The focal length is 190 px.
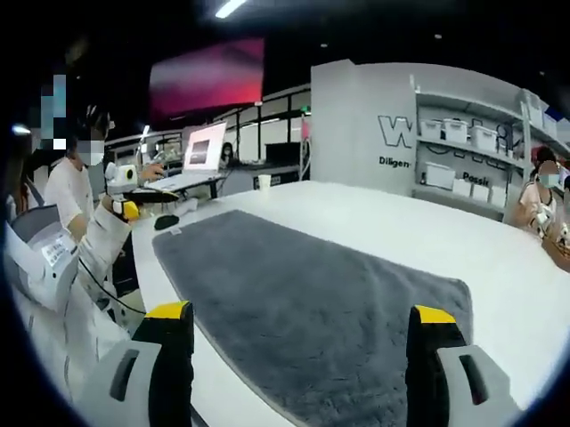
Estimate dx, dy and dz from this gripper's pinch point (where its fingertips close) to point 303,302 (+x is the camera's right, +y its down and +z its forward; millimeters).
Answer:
(1, 65, 133)

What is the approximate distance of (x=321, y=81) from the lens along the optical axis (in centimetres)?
251.2

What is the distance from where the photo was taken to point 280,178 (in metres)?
2.885

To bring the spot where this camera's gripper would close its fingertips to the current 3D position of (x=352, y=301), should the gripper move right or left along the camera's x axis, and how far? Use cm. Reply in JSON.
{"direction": "right", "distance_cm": 7.5}

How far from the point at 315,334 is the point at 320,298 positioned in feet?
0.232

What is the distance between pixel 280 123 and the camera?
13.265 ft

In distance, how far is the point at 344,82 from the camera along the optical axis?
2.338 meters

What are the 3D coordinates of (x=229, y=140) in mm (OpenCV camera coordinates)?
(-2115, -2618, 5399)

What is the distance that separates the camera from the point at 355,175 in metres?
2.796

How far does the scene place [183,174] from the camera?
82.8cm

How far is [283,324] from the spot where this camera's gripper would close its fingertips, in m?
0.126

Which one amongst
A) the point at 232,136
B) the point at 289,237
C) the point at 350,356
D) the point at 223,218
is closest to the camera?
the point at 350,356

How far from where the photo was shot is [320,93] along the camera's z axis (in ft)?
8.585

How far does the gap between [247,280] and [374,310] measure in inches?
8.38

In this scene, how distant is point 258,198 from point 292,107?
148.52 inches

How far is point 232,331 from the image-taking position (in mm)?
205

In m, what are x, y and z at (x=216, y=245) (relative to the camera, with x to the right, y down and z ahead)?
(-0.190, 0.057, 0.428)

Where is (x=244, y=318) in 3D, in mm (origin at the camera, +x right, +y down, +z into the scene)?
(-70, 133, 229)

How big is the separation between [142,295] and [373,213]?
743mm

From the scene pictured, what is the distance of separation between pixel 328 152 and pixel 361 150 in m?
0.549

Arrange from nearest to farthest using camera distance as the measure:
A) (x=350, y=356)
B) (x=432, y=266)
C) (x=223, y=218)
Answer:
(x=350, y=356) < (x=432, y=266) < (x=223, y=218)

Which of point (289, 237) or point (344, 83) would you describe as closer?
point (289, 237)

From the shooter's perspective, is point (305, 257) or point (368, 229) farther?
point (368, 229)

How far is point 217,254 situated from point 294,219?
0.937 feet

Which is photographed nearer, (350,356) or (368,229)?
(350,356)

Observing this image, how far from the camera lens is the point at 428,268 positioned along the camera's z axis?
1.051 feet

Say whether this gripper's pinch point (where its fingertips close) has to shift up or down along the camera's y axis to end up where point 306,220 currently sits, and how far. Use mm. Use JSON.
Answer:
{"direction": "up", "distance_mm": 59}
